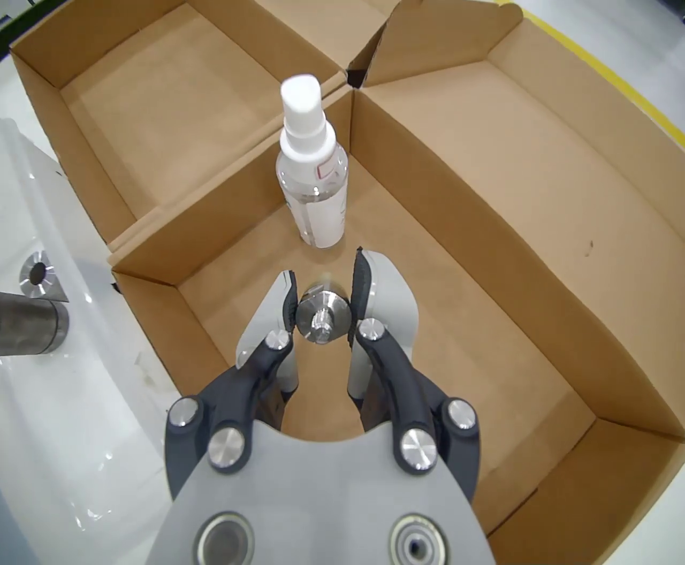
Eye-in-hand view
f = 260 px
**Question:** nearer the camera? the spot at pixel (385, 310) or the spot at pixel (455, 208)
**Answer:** the spot at pixel (385, 310)

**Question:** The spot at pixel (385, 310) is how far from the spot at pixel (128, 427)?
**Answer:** 0.248 m

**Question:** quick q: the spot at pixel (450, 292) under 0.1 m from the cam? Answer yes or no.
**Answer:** no

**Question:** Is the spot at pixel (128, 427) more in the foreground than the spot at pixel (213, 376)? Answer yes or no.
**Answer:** no

